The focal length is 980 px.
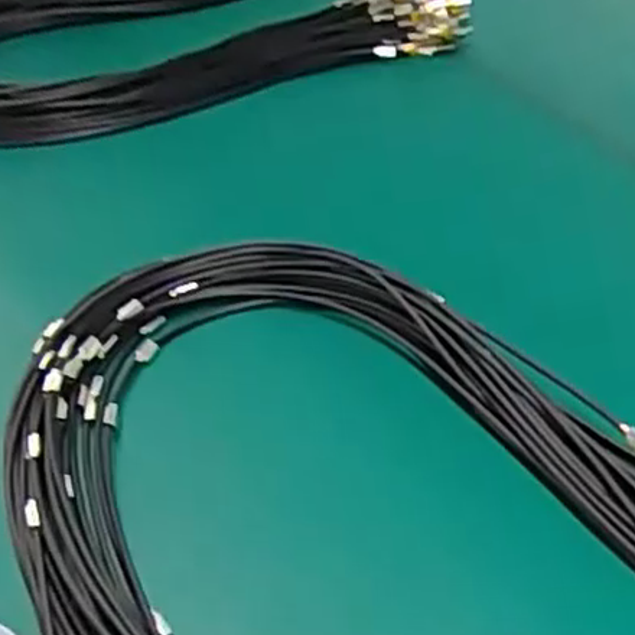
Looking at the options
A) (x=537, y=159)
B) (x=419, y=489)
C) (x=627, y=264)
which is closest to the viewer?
(x=419, y=489)

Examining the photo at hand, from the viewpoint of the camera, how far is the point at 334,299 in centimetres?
57.3

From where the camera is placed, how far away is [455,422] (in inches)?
20.10

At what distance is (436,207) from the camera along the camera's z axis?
3.455 feet

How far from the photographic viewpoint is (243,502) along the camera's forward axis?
542 millimetres

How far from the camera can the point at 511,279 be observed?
1135mm

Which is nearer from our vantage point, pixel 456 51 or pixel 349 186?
pixel 456 51

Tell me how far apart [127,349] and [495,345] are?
0.687 feet

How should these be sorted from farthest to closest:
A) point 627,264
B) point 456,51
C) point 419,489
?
1. point 627,264
2. point 456,51
3. point 419,489

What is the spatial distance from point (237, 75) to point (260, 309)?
0.975 feet

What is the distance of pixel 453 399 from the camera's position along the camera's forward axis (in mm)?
515

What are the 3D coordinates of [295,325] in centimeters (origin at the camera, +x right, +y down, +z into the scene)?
(-1.3, 0.5, 57.2)

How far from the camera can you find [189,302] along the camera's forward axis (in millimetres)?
585

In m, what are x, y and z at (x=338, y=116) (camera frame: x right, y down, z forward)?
(0.020, -0.190, 0.937)

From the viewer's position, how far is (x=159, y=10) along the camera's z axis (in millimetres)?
947

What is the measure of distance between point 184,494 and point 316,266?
0.15m

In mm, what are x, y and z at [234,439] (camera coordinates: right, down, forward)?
(-46, 68, 543)

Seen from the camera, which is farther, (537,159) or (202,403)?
(537,159)

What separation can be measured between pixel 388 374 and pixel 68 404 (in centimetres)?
17.1

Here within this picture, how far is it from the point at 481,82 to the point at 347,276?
1.299 ft

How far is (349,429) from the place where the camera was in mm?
529

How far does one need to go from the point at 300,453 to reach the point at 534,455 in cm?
12.8

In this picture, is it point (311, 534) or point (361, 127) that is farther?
point (361, 127)
